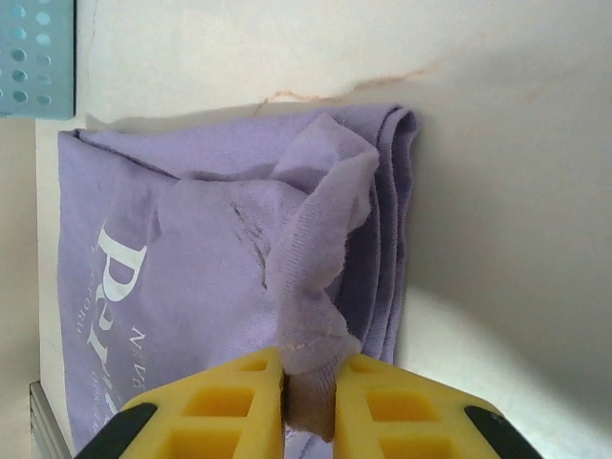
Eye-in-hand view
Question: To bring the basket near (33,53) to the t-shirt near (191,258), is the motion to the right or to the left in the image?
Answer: right

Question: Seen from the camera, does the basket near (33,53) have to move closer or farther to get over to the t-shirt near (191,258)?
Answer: closer

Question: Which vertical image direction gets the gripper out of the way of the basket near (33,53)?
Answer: down

